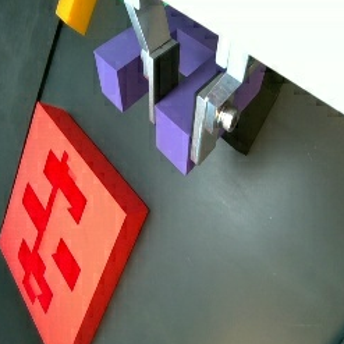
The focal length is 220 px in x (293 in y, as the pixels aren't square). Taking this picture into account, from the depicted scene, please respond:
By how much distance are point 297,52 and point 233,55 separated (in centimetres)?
4.4

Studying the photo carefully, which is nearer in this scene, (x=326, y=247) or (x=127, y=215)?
(x=326, y=247)

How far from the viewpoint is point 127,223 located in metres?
0.276

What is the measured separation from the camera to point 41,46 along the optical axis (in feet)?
1.347

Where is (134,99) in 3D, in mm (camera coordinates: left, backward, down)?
(34, -197, -49)

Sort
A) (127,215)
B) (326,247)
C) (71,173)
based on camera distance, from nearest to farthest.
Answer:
(326,247), (127,215), (71,173)

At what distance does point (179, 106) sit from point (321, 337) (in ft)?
0.725

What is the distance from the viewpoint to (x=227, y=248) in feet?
0.854

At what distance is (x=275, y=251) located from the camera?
237 mm

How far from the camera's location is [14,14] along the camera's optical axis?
385mm

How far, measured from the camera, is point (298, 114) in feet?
0.752

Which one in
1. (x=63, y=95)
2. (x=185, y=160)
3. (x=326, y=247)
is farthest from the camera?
(x=63, y=95)

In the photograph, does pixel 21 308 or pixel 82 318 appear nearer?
pixel 82 318

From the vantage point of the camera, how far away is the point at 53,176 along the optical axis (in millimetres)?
352

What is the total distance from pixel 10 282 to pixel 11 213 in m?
0.135

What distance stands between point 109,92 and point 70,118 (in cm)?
22.6

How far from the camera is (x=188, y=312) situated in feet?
0.923

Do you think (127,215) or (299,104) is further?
(127,215)

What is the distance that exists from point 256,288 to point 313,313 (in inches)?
2.13

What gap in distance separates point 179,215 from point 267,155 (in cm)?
12.2

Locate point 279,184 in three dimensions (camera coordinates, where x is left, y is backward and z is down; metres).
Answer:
(-0.115, -0.236, 0.010)

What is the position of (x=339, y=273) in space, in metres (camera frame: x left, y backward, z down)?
(-0.160, -0.210, 0.073)

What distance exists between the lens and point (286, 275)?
0.758 ft
